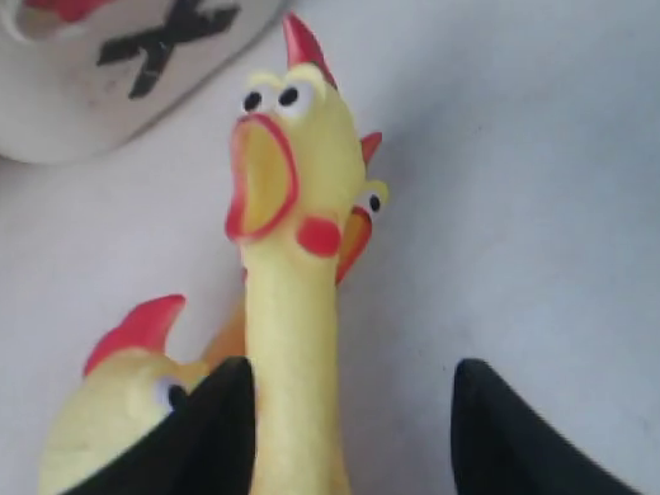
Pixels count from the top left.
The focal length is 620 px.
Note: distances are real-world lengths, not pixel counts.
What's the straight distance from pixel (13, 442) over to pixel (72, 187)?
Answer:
10.0 centimeters.
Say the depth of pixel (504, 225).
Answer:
26.2 centimeters.
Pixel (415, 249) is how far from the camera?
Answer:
25.9 centimeters.
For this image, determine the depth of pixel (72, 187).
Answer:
26.2 centimeters.
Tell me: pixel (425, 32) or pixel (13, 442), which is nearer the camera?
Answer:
Pixel (13, 442).
